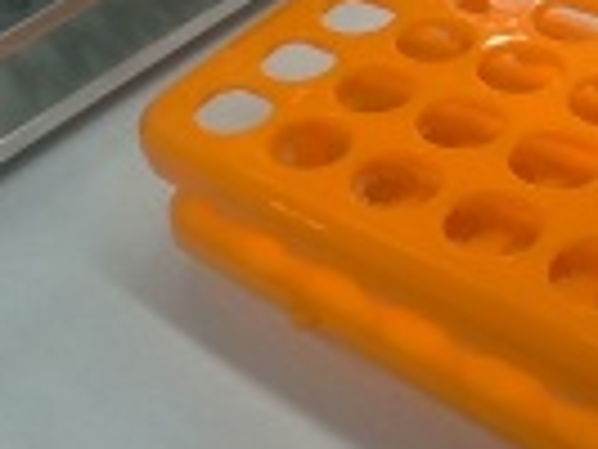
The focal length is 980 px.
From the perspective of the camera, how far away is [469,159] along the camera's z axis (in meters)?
0.199

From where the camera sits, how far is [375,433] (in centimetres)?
21.1

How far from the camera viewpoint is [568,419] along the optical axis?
0.177 meters

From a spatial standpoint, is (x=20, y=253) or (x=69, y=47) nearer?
(x=20, y=253)

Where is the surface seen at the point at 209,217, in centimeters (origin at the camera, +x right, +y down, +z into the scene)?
(-2.1, -0.1, 22.6)

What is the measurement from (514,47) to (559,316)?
82mm

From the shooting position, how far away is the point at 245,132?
213 millimetres

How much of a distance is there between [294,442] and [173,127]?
7.4cm

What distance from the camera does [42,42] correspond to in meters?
0.284

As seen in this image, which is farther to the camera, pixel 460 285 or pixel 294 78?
pixel 294 78

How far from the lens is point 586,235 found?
0.180m

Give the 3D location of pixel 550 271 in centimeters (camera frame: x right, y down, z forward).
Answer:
(4.4, 0.9, 17.6)

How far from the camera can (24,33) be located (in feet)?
0.887

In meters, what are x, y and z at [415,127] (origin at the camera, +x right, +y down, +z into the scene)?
(0.024, -0.020, 0.208)

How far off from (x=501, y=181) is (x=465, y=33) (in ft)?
0.178

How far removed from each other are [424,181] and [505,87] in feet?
0.124

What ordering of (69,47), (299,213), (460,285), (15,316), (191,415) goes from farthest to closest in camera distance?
(69,47)
(15,316)
(191,415)
(299,213)
(460,285)

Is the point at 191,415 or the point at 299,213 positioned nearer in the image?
the point at 299,213

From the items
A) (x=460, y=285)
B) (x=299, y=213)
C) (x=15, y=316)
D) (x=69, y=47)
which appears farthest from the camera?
(x=69, y=47)

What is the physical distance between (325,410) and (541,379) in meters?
0.059

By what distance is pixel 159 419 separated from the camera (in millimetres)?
219

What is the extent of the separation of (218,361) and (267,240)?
3.6 centimetres

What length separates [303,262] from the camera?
8.15 inches
